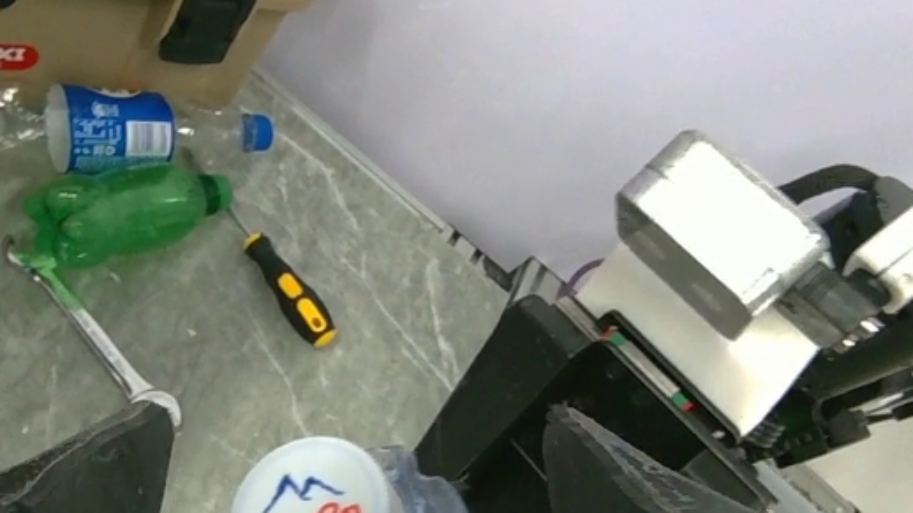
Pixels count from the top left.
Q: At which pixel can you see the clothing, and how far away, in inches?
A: clothing not visible
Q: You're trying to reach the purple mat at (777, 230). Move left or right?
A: not found
